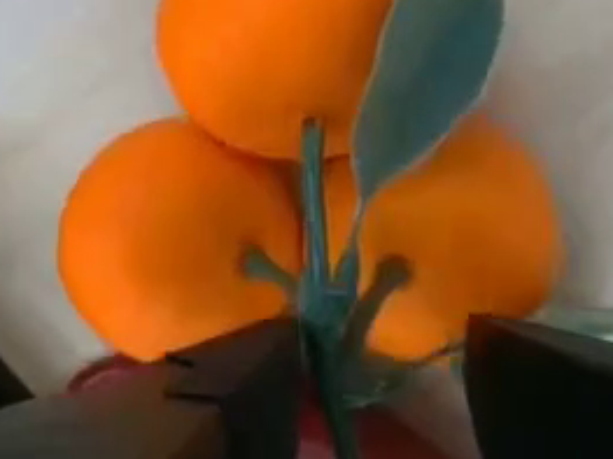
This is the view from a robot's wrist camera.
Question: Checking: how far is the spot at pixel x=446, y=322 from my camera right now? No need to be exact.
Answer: Around 12 cm

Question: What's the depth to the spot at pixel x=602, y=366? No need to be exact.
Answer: Around 7 cm

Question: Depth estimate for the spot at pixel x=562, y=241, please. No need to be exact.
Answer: Around 15 cm

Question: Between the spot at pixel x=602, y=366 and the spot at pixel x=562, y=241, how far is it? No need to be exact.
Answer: Around 8 cm

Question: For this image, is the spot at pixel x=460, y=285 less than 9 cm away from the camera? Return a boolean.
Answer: False

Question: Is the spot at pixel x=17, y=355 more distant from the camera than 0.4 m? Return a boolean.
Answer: False

